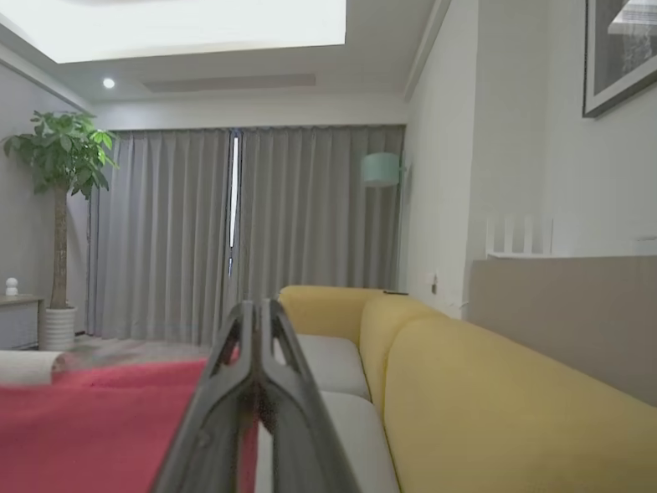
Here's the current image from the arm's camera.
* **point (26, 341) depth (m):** 2.47
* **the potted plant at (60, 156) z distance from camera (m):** 2.85
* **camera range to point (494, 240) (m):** 1.69
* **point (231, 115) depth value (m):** 3.66
